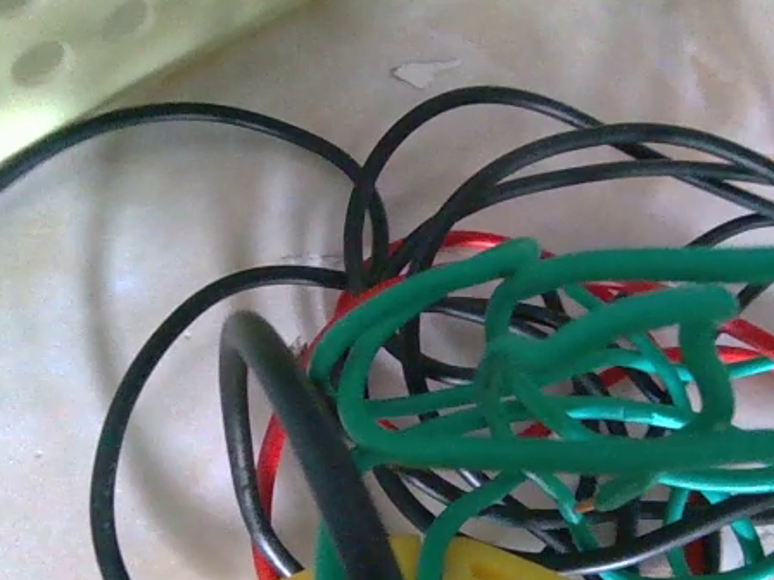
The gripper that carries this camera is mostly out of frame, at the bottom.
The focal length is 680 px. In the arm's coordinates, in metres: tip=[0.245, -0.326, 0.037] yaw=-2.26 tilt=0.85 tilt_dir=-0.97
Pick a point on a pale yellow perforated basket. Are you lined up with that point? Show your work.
Pale yellow perforated basket: at (25, 12)
Where the gripper would land if lowered vertically: (387, 572)
Error right in the image ≈ -0.060 m
Error up in the image ≈ 0.070 m
Image right, in the arm's axes = (cos(yaw), sin(yaw)) = (cos(-2.26), sin(-2.26)) = (-0.636, -0.772)
Image up, in the arm's axes = (-sin(yaw), cos(yaw)) = (0.772, -0.636)
Move = error right × image right + error up × image up = -0.060 × (-0.636, -0.772) + 0.070 × (0.772, -0.636) = (0.092, 0.002) m
Target = tip + move = (0.245, -0.326) + (0.092, 0.002) = (0.337, -0.324) m
Length of the move = √(0.092² + 0.002²) = 0.092 m
Lined up (within 0.02 m)? 0.092 ≥ 0.02, so no
